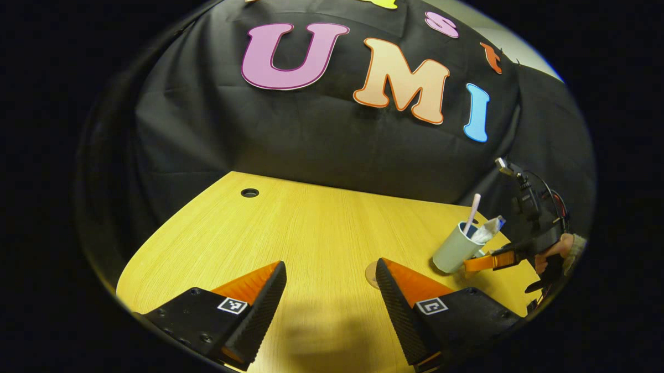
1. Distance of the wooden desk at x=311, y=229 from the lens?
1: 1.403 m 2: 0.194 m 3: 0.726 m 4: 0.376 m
4: 0.376 m
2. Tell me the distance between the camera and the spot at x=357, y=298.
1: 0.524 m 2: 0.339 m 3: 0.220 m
3: 0.220 m
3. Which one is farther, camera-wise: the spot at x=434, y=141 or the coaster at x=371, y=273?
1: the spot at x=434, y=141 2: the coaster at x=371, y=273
1: the spot at x=434, y=141
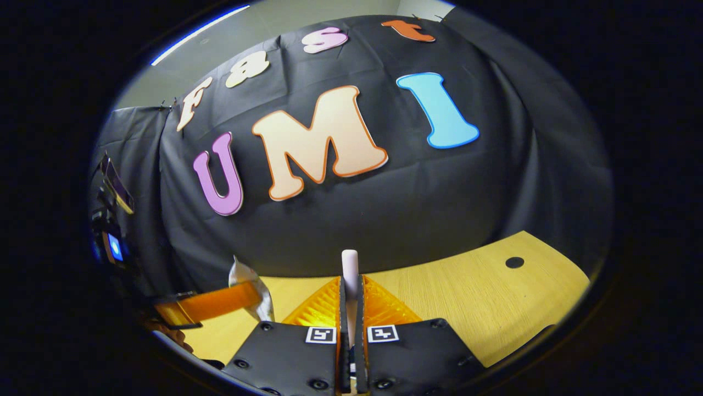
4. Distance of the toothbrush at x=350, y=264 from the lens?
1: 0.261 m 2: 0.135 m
2: 0.135 m
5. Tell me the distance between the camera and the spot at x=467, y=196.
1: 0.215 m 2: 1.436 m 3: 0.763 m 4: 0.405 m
4: 0.405 m
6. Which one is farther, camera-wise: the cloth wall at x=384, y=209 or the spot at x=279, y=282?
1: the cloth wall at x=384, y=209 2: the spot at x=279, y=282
2: the spot at x=279, y=282
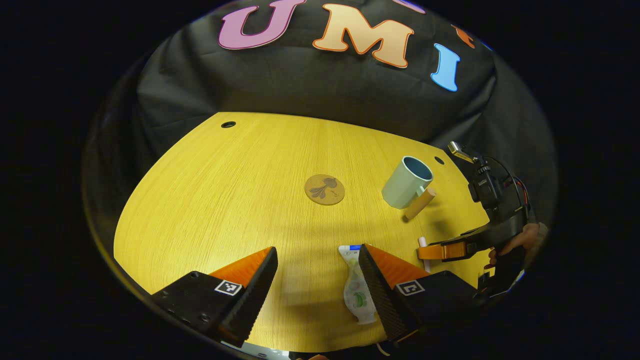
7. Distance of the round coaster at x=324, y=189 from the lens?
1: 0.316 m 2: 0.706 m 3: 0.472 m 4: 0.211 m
1: 0.316 m
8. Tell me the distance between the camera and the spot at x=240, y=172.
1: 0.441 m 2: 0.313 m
2: 0.313 m
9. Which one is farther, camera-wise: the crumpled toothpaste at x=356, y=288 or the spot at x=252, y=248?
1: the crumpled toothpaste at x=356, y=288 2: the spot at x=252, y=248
2: the spot at x=252, y=248
